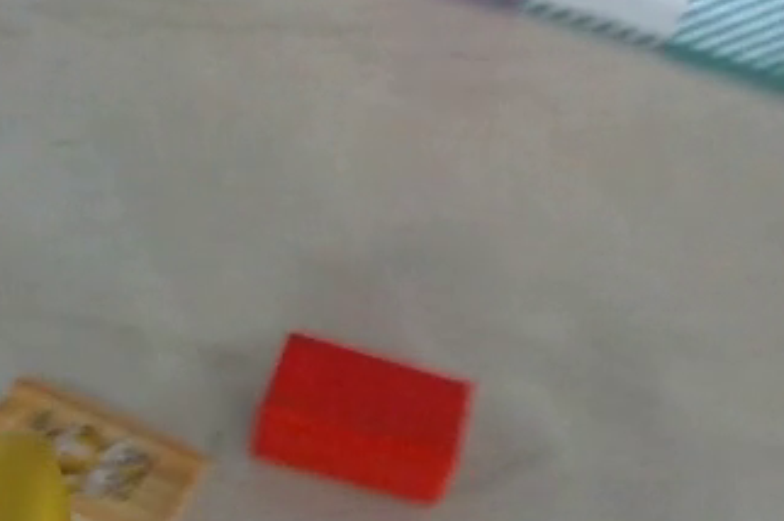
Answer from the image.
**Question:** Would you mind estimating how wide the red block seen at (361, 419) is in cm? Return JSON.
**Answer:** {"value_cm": 3.8}

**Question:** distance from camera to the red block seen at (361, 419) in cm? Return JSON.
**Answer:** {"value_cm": 28.5}

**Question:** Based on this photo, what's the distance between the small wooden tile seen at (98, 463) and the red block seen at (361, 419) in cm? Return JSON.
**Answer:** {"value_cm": 7.3}

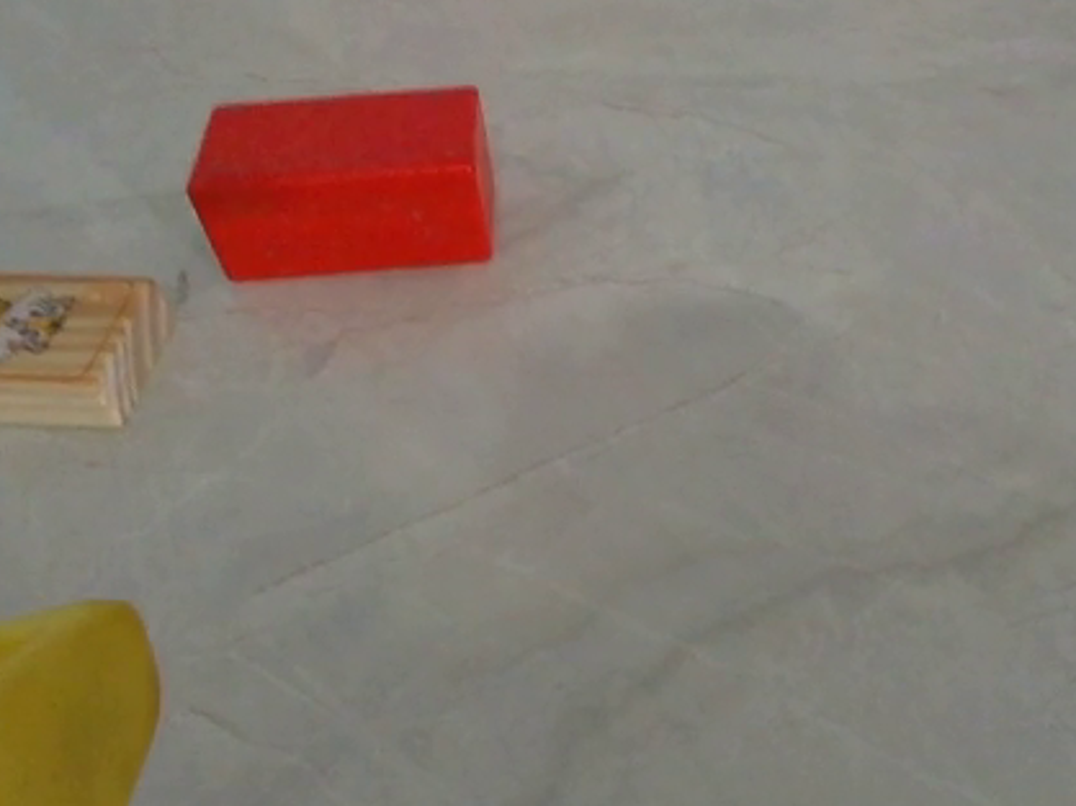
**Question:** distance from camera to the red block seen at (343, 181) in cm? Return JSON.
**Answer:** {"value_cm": 20.9}

